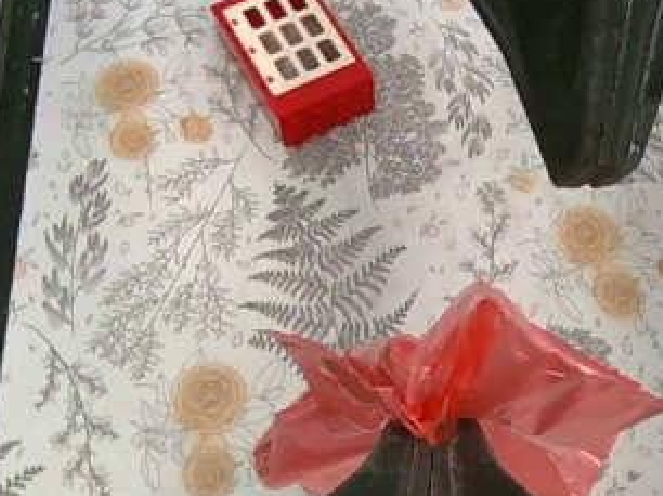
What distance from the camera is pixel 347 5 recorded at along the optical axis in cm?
58.5

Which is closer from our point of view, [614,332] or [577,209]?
[614,332]

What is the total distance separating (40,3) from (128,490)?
33.8 centimetres

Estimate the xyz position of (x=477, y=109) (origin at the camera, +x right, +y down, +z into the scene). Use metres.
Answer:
(0.094, -0.088, 0.542)

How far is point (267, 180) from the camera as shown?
528 mm

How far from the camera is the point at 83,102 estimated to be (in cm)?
56.1

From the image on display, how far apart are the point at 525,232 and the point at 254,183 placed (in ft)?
0.544

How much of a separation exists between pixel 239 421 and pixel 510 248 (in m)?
0.184

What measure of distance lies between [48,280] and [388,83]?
23.8 cm

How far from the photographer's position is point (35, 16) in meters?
0.601

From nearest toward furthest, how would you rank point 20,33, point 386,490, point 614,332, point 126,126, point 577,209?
point 386,490 → point 614,332 → point 577,209 → point 126,126 → point 20,33

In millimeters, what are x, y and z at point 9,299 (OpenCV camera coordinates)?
(-180, 30, 504)

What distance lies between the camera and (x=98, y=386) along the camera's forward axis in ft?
1.566

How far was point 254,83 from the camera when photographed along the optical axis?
1.720 ft

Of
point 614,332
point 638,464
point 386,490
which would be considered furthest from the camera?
point 614,332

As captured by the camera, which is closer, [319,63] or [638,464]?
[638,464]

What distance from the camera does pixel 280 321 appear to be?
1.597ft

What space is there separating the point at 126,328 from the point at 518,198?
240mm

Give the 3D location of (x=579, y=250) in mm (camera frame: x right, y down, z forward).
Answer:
(148, 1, 495)

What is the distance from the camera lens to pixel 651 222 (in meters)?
0.500

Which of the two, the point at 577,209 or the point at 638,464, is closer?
the point at 638,464

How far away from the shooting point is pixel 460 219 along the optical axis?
50.8 cm

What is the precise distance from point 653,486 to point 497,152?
0.221 metres
